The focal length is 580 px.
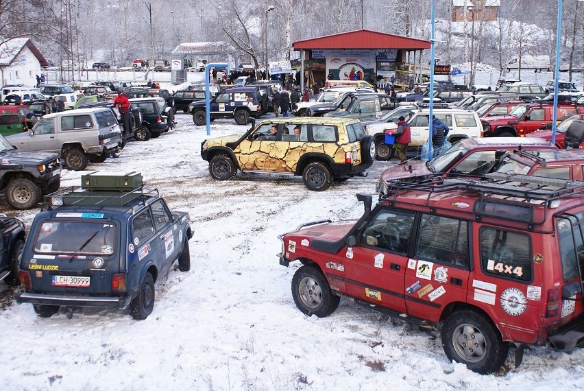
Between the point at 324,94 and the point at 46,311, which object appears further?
the point at 324,94

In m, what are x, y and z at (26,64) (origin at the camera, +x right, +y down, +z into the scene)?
(-27.53, -13.61, 59.91)

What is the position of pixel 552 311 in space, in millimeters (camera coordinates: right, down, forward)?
(2332, 1041, 5180)

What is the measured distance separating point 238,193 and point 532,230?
32.4ft

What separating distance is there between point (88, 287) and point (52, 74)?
6880 cm

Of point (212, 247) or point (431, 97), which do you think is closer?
point (212, 247)

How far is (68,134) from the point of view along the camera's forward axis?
1738cm

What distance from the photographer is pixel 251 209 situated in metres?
12.9

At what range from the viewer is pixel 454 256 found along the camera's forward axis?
586 centimetres

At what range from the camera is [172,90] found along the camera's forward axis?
53.2 metres

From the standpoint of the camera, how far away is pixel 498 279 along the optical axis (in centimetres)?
546

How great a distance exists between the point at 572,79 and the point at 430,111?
5111 cm

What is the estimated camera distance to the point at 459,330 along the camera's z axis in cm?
588

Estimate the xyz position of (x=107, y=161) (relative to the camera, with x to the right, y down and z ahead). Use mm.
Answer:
(-6128, -1126, 19172)

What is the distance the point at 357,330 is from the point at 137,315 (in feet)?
9.10

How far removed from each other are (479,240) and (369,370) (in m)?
1.78

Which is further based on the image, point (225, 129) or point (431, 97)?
point (225, 129)

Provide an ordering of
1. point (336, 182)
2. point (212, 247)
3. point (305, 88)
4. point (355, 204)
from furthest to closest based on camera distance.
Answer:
point (305, 88), point (336, 182), point (355, 204), point (212, 247)

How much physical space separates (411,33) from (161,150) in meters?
48.1

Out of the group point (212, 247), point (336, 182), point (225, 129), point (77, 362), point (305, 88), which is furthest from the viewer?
point (305, 88)

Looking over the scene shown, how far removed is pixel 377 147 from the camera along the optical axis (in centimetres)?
1838

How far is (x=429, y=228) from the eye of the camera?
20.1 ft

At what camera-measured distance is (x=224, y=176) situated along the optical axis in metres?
15.7
